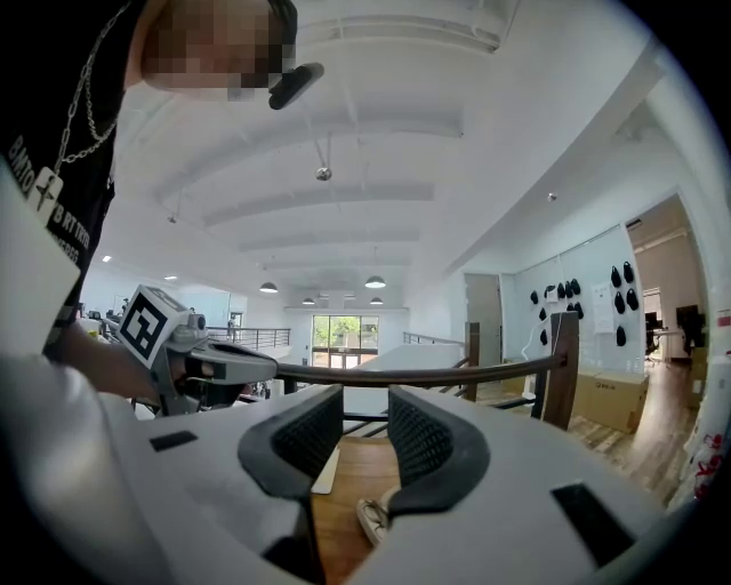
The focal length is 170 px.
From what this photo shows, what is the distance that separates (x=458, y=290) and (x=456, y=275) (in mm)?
302

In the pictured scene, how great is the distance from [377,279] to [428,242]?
1409 millimetres

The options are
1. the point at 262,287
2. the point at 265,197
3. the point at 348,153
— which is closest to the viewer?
the point at 348,153

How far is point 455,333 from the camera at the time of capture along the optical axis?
304.1cm

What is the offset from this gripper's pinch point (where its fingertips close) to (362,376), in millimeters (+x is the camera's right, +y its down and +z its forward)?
(-11, 305, 639)

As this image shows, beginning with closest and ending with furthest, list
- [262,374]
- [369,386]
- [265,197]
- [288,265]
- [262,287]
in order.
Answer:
[262,374]
[369,386]
[265,197]
[262,287]
[288,265]

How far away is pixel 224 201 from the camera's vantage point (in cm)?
275.6

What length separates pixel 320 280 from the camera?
592.1 cm

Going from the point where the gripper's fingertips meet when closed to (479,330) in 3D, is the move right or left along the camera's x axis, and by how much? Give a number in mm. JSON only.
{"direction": "right", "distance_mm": 1452}

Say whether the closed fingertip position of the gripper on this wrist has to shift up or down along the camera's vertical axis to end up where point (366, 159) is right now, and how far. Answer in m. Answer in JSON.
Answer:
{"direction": "up", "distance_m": 2.191}

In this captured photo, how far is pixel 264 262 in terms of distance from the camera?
5136 millimetres

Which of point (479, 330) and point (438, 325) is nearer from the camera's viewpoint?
point (479, 330)

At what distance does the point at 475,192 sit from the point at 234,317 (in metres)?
7.132

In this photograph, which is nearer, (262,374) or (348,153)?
(262,374)

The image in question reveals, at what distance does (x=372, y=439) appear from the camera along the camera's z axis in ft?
2.039

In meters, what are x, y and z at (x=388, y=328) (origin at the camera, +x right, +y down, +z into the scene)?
(0.744, 1.016, 5.639)

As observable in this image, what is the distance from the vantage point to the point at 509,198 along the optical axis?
1.038m

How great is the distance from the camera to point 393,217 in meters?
3.588

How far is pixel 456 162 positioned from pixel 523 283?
8.879 ft

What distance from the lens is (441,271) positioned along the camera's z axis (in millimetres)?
2815

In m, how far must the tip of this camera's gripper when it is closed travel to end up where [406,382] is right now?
0.716

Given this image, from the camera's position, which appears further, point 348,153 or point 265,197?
point 265,197

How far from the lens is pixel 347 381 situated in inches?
29.29

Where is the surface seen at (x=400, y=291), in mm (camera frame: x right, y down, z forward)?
(1134, -201, 5699)

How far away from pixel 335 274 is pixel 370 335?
7.561 ft

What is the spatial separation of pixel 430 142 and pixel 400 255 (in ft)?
10.839

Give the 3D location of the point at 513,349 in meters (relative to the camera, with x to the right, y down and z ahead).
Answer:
(3.035, 1.055, 2.851)
